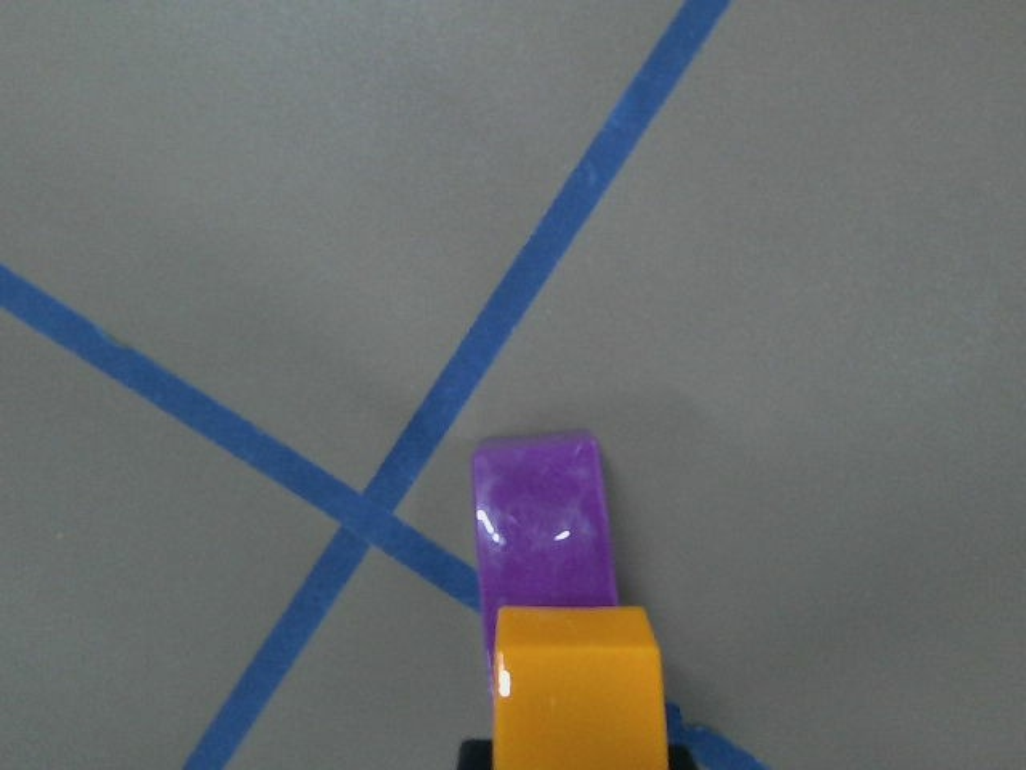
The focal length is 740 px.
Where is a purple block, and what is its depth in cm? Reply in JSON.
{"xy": [539, 490], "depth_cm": 17.5}
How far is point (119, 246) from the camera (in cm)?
19.7
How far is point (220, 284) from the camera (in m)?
0.197
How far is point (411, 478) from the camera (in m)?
0.198
